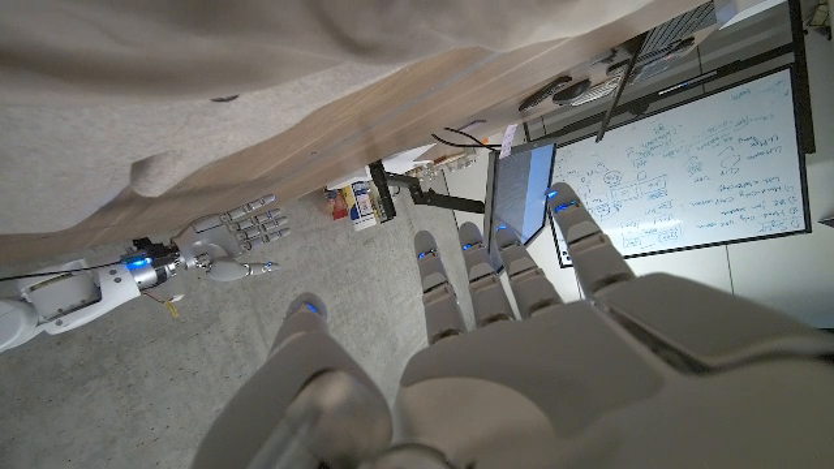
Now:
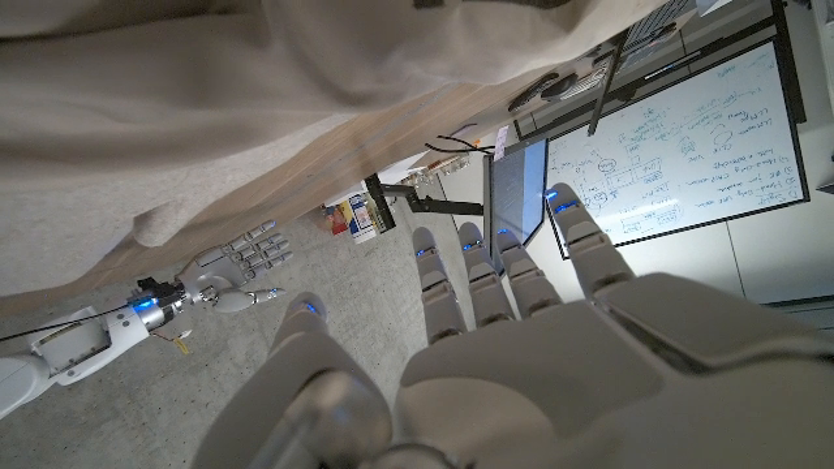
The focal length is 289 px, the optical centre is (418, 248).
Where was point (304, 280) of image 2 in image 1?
[300, 261]
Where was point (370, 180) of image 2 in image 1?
[375, 166]
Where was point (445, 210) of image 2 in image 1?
[446, 205]
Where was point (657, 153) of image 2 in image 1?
[664, 170]
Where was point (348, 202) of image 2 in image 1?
[351, 188]
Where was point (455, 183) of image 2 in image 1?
[459, 182]
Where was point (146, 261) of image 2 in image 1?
[144, 223]
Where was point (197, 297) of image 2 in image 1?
[191, 262]
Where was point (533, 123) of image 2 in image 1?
[543, 128]
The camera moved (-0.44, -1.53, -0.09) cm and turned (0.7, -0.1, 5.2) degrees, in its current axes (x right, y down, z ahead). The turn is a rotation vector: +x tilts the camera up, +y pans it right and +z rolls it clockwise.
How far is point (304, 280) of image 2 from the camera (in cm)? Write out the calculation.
Match in image 1: (300, 261)
Lens distortion: small
With the camera's turn undone = (300, 261) rotated by (-0.7, 0.1, -5.2) degrees = (302, 275)
Disparity in y = 275 − 280 = -5 px, too small to triangulate
Depth by eye ≈ 127.8 cm
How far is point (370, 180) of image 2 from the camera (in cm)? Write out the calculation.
Match in image 1: (375, 166)
Lens distortion: small
With the camera's turn undone = (375, 166) rotated by (-0.7, 0.1, -5.2) degrees = (369, 174)
Disparity in y = 174 − 180 = -6 px, too small to triangulate
Depth by eye ≈ 93.7 cm
